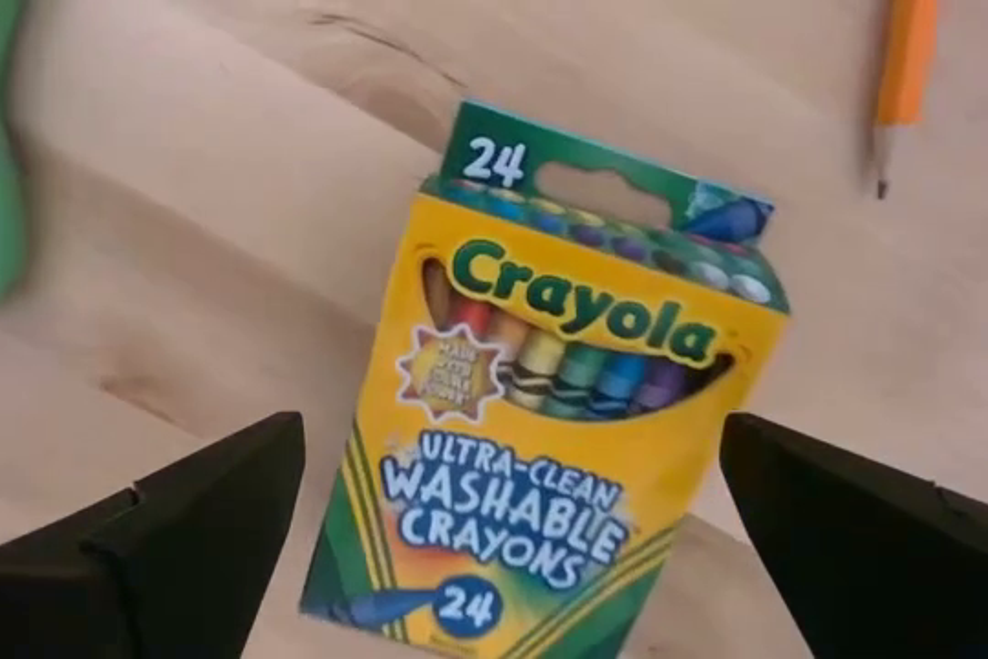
1. After spinning the image a half circle, would the orange pencil at pixel column 901, row 81 lie right or left of centre?
left
2. Answer true or false: in the wrist camera view, the gripper is to the right of the orange pencil at pixel column 901, row 81.
false
